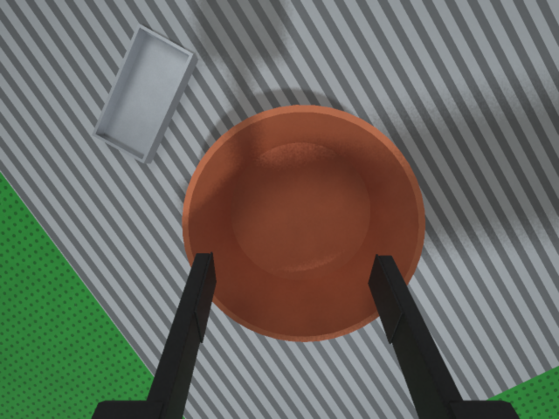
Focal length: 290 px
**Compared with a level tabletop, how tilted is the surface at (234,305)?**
approx. 78 deg

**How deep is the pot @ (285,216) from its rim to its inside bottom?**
approx. 5 cm

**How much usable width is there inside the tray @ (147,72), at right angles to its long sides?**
approx. 3 cm

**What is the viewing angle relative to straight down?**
approx. 10 deg

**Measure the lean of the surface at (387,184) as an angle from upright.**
approx. 12 deg

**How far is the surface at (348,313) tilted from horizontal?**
approx. 78 deg

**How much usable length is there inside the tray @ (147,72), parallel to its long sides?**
approx. 7 cm

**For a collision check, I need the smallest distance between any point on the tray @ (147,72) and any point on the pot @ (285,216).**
approx. 5 cm

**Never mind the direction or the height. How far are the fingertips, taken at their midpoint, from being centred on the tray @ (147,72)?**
approx. 13 cm

